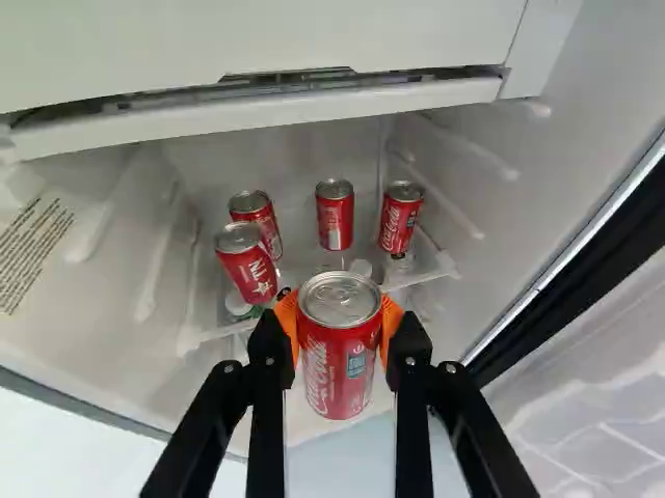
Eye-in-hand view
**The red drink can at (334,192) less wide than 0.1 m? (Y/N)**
Y

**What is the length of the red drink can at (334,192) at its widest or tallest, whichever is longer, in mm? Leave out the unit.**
116

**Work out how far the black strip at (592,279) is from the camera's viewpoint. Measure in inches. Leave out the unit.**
8.7

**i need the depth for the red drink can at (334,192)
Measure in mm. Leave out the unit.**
386

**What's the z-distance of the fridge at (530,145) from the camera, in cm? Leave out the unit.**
23.4

